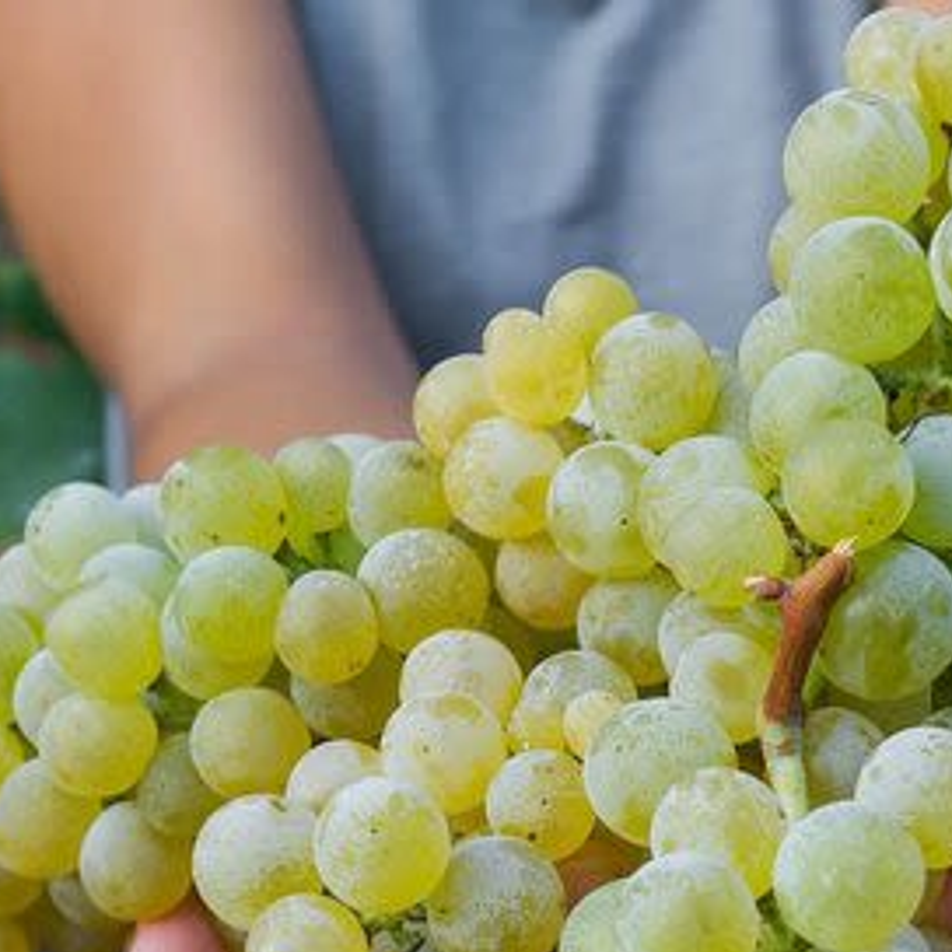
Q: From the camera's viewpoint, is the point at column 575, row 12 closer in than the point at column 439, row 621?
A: no
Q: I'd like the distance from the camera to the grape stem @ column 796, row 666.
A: 14.6 in
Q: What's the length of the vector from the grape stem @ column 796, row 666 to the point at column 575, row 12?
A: 8.2 in
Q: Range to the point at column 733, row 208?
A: 20.9 in
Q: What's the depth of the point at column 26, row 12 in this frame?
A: 20.5 in
